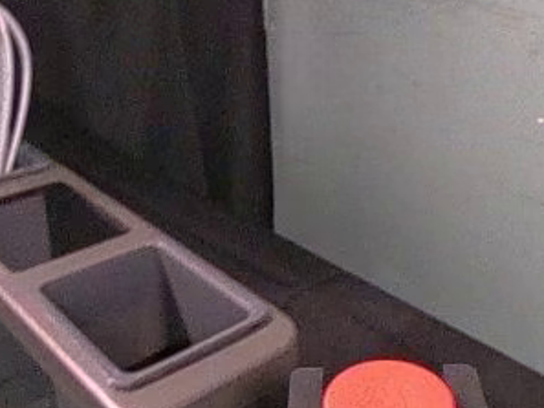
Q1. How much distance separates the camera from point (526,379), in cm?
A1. 43.2cm

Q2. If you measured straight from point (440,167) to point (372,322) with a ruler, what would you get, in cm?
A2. 38.5cm

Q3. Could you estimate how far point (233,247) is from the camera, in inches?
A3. 23.3in

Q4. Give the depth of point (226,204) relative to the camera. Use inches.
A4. 42.4in

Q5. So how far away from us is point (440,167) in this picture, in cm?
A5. 83.6cm

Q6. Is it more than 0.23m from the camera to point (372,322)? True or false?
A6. true

